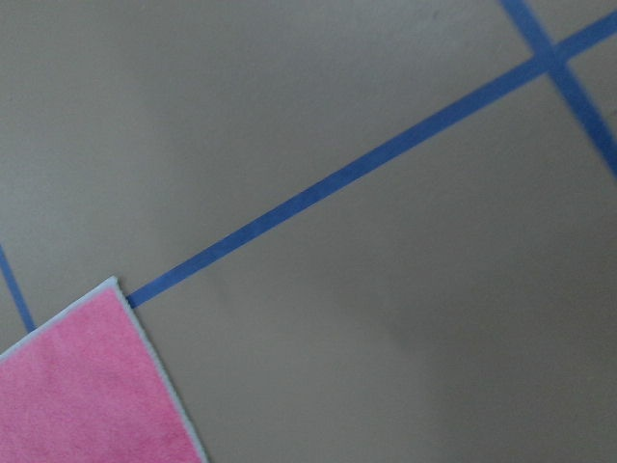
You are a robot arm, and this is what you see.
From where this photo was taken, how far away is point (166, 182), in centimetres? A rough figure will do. around 29 cm
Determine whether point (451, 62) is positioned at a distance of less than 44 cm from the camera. yes
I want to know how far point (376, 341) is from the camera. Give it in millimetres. around 239 mm
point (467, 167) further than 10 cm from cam yes
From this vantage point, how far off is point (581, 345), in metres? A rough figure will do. around 0.20 m
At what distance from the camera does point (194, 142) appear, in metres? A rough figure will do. around 0.28 m
